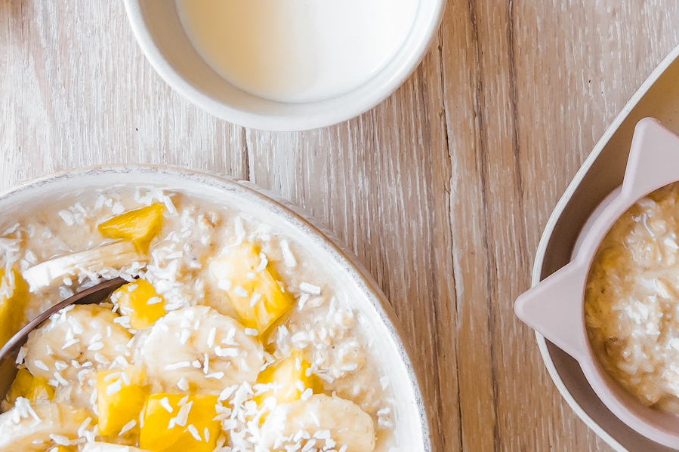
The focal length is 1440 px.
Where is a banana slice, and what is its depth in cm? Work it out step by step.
Pixel: (200, 351)
Opposite edges: (138, 346), (265, 356)
Span in the image = √((265 - 138)² + (356 - 346)²) = 127 px
Actual span ≈ 3.1 cm
Depth = focal length · actual span / span in the image = 1440 · 3.1 / 127 = 35.1 cm
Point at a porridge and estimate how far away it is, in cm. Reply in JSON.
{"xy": [150, 445], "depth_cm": 35.5}
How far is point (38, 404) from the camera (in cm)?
36.2
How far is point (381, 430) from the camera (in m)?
0.362
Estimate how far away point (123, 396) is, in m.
0.354
